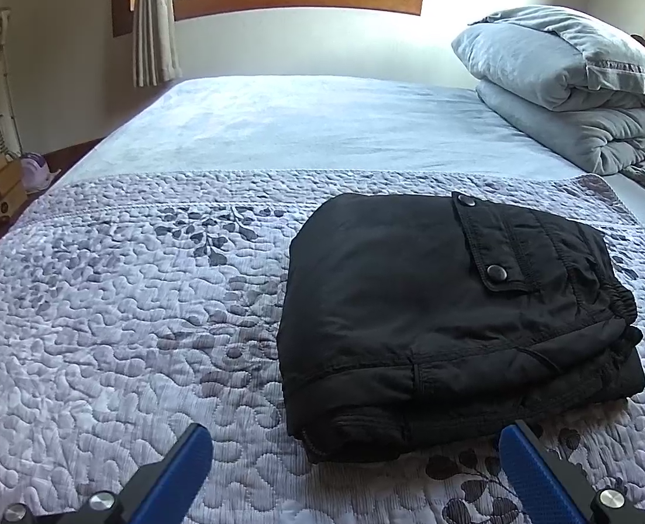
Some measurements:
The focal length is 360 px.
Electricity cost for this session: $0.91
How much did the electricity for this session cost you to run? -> $0.91
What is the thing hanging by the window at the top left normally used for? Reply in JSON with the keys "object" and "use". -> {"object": "curtain", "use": "covering a window to block light and give privacy"}
Calculate the distance from the folded grey duvet located at 573,82 to the quilted lilac bedspread located at 82,333. In centimeters, please. Round it. -> 112
I want the depth gap: how far behind the point at 107,472 is the point at 468,249 (centimeters)? Round it. -> 8
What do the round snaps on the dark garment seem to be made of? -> Metal
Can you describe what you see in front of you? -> A folded black garment lies on a quilted, leaf-patterned cover on a bed, with folded pale bedding at the far right and my two blue-padded gripper fingers at the bottom edge.
